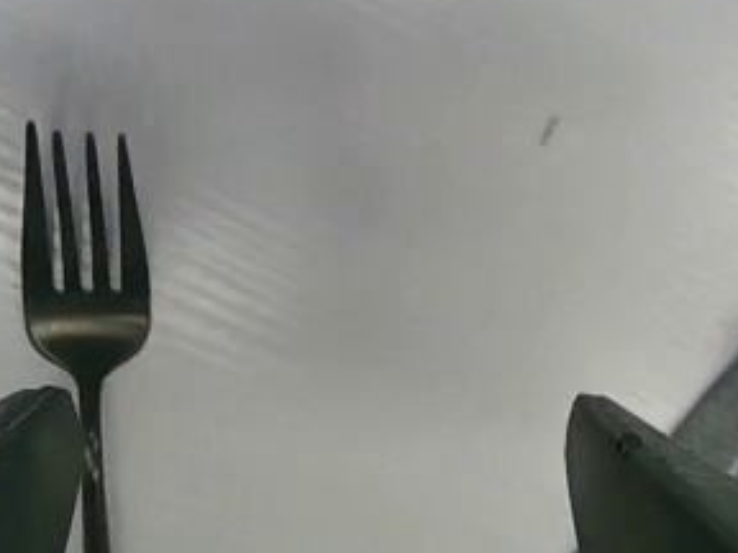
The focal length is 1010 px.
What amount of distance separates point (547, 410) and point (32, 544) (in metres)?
0.152

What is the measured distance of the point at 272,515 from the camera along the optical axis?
0.817ft

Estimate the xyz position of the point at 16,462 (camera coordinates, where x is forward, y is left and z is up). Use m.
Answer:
(0.121, 0.043, -0.023)

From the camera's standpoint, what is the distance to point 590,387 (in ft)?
0.819

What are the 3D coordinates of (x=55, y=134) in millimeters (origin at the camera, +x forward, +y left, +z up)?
(201, 63, 28)

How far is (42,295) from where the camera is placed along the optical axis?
0.209m

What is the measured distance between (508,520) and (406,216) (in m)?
0.091

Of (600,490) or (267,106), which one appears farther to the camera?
(267,106)

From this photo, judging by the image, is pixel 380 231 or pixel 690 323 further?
pixel 690 323

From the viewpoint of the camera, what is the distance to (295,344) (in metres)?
0.231

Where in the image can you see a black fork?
[85,446]

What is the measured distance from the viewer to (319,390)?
0.777 ft

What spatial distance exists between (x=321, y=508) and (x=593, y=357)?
0.077 metres

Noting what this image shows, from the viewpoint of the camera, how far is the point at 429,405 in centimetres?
24.4

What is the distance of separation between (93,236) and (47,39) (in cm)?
4.0

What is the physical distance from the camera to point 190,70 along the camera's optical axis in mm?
202

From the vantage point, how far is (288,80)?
206 mm
